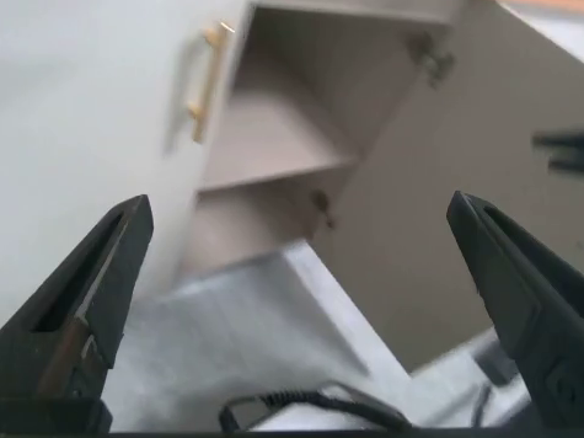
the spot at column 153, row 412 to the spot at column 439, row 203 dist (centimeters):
66.6
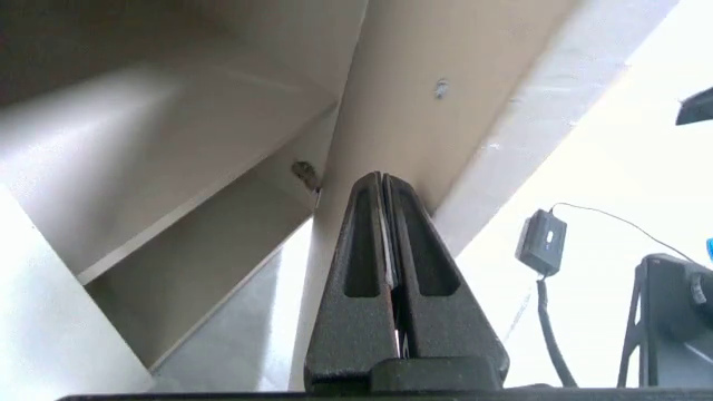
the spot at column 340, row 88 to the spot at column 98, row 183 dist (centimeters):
32.9
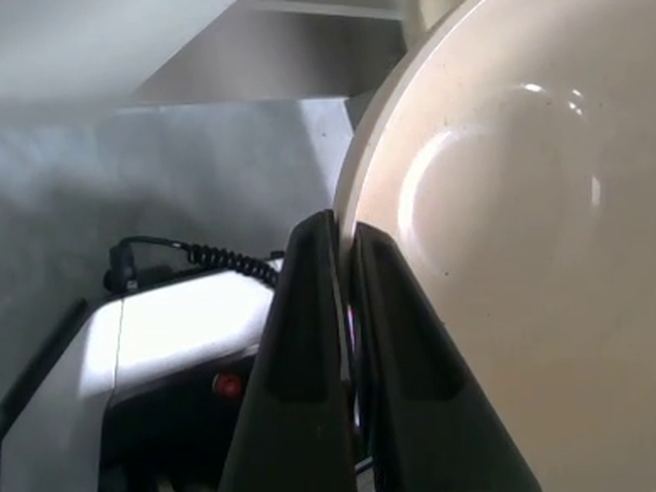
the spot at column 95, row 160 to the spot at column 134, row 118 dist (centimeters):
7.7
